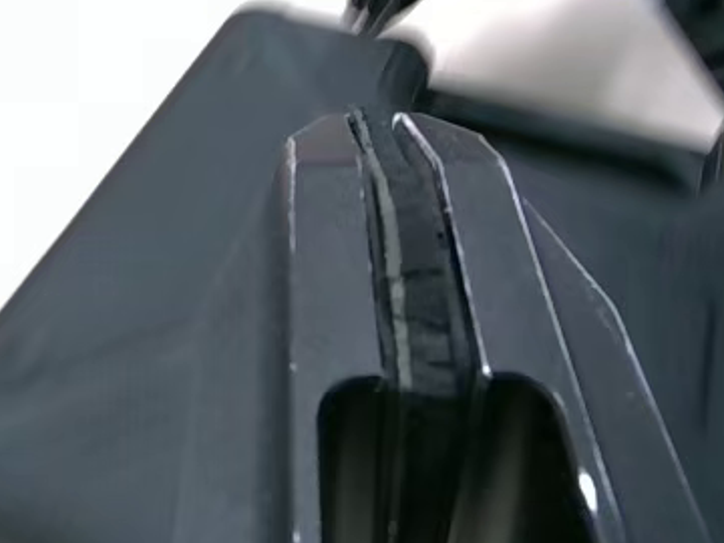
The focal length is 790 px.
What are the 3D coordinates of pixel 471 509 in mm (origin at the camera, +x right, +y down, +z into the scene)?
(9, 19, 66)

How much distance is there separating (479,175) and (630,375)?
21 millimetres

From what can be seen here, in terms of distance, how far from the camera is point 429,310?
0.208ft

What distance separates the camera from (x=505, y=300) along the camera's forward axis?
64 millimetres

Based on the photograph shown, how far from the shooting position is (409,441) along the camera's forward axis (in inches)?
2.46

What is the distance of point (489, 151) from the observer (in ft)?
0.249

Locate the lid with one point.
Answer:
(135, 360)

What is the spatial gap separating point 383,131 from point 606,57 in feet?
1.286

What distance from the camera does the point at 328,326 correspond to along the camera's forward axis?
0.063 meters

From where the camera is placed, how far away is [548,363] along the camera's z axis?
6.1 cm

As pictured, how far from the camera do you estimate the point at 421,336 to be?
2.45 inches

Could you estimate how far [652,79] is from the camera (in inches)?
17.31

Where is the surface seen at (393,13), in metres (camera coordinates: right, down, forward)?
(0.010, -0.084, 0.252)
